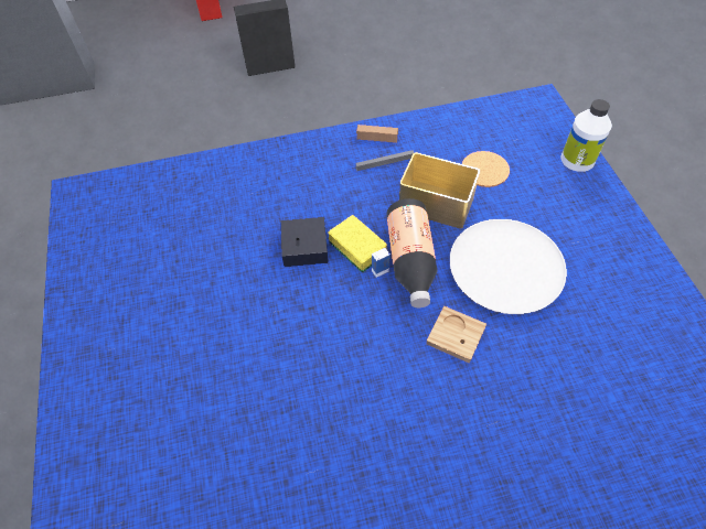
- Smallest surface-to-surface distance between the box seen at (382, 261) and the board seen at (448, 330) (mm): 112
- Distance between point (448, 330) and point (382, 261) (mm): 151
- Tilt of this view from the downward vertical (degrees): 34
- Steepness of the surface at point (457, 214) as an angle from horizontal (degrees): 90
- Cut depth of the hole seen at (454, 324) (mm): 6
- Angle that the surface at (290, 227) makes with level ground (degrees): 0
